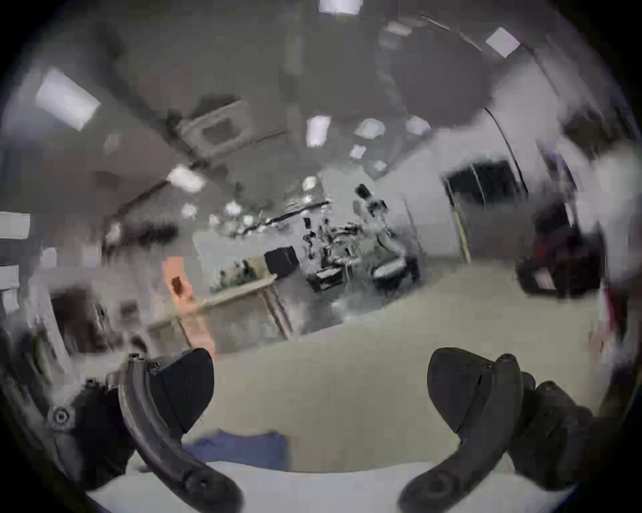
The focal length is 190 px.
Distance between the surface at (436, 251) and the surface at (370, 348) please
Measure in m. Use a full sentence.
The real-world distance between the surface at (436, 251) and the surface at (370, 348) is approximately 2.88 meters.
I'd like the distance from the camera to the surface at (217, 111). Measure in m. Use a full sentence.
The surface at (217, 111) has a depth from the camera of 1.96 meters.
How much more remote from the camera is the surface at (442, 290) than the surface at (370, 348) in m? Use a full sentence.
Seen from the camera, the surface at (442, 290) lies further off than the surface at (370, 348) by about 0.24 meters.
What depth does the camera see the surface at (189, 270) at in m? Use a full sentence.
By my estimate, the surface at (189, 270) is 6.05 meters from the camera.
